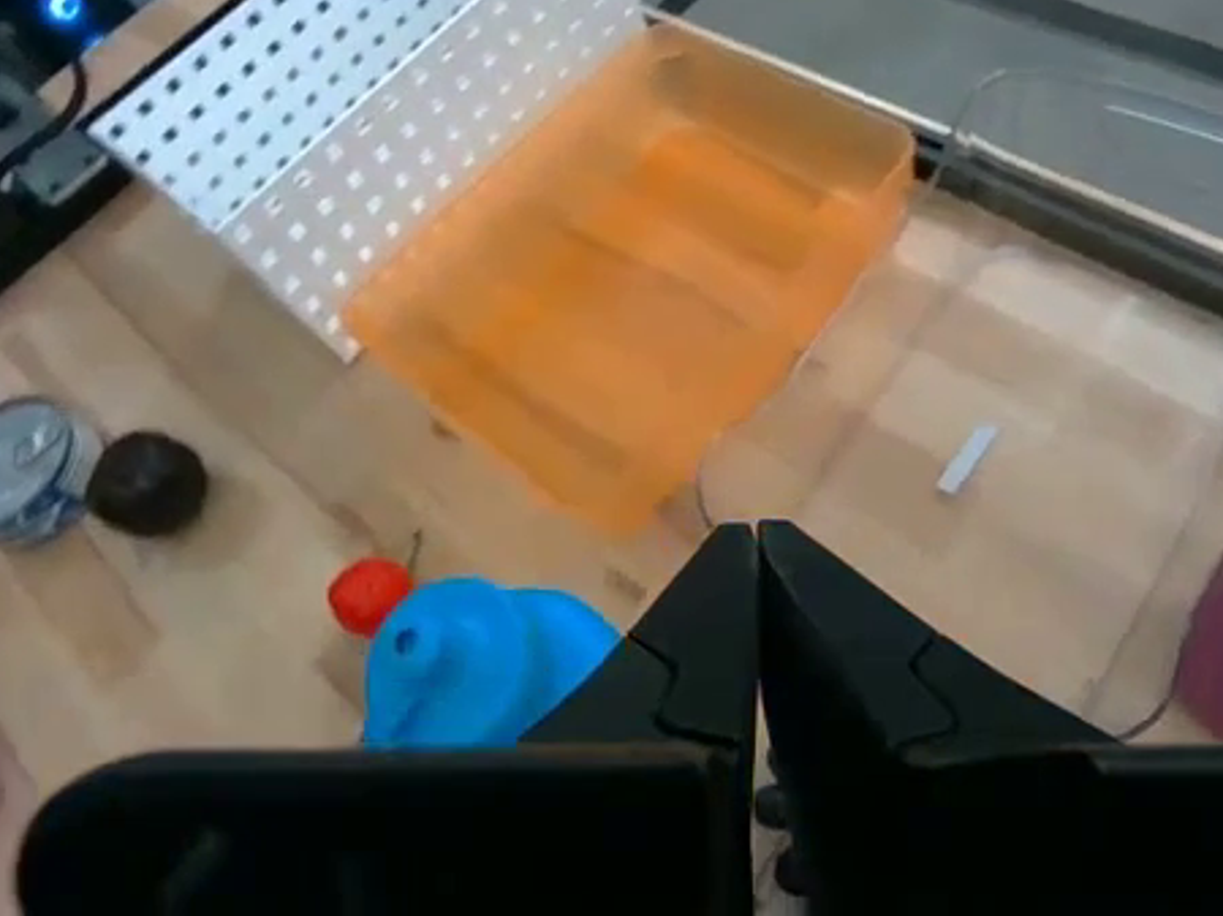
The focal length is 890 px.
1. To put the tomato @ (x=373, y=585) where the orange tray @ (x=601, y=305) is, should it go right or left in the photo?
right
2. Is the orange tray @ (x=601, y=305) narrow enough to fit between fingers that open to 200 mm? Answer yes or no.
no
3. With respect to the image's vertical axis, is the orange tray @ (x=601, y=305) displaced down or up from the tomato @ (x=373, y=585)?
up
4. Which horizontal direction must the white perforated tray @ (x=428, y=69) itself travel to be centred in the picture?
right
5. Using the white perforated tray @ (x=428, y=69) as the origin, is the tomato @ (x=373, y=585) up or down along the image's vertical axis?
down
